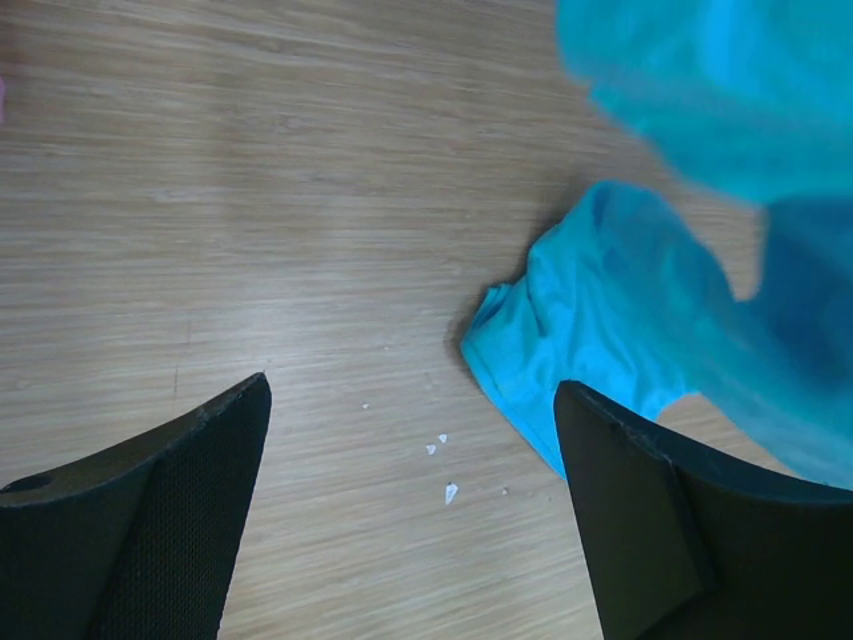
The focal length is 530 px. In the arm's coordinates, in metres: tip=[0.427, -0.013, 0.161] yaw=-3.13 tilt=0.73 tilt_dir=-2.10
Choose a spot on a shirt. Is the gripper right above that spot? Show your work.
Shirt: at (627, 334)
Spot straight below the gripper: (302, 291)
Error right in the image: about 0.207 m
Error up in the image: about -0.042 m
Image right, in the arm's axes = (cos(yaw), sin(yaw)) = (cos(-3.13), sin(-3.13)) = (-1.000, -0.012)
Image up, in the arm's axes = (-sin(yaw), cos(yaw)) = (0.012, -1.000)
Move = error right * image right + error up * image up = 0.207 * (-1.000, -0.012) + (-0.042) * (0.012, -1.000) = (-0.208, 0.040) m
Goal = tip + move = (0.427, -0.013) + (-0.208, 0.040) = (0.219, 0.027) m
Distance to move = sqrt((-0.208)^2 + 0.040^2) = 0.212 m
Lined up (within 0.02 m)? 0.212 >= 0.02, so no
